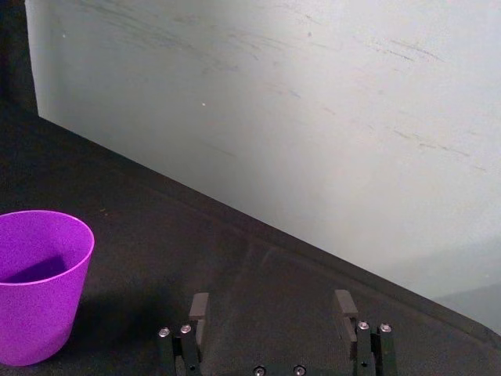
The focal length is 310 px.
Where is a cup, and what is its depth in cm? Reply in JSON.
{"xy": [38, 283], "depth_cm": 15.2}
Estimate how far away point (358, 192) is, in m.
0.669
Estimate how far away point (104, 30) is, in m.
0.723
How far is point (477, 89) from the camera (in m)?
0.535
